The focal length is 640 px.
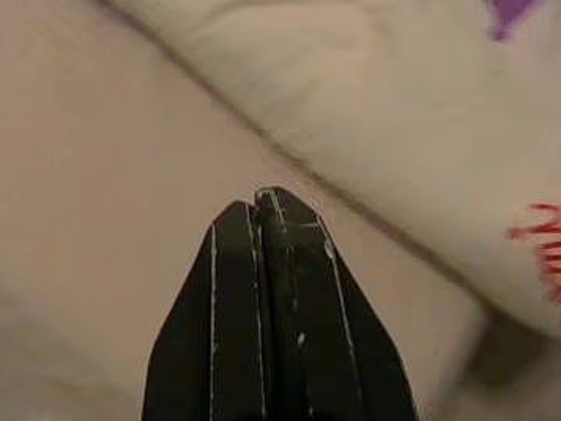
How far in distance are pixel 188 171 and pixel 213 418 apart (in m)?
0.392

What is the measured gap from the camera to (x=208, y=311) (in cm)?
8.2

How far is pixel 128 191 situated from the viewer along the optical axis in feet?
1.454

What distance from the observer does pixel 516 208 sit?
36.1cm

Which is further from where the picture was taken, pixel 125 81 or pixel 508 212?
pixel 125 81

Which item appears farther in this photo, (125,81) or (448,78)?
(125,81)

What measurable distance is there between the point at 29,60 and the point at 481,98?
1.071 ft

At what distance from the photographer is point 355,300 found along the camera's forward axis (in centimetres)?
8.2

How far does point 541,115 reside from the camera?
37.7 cm

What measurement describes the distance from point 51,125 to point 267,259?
406 mm

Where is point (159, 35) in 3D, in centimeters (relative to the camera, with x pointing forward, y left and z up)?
(41.7, 8.0, 11.6)

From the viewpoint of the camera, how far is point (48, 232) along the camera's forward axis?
42.3cm

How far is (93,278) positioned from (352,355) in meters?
0.368

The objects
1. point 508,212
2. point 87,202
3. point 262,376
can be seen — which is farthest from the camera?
point 87,202

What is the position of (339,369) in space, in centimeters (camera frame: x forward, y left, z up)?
(7.4, -0.6, -1.7)

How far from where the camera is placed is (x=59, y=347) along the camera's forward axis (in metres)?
0.411

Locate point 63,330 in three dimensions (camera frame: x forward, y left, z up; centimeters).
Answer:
(41.0, 13.9, -7.7)

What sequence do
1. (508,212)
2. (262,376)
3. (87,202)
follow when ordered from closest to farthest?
1. (262,376)
2. (508,212)
3. (87,202)

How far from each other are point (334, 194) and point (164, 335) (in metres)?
0.339

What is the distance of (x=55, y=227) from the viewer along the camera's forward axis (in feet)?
1.397

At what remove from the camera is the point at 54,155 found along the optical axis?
0.445m

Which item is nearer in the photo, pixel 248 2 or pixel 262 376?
pixel 262 376

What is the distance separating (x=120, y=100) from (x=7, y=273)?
0.486ft
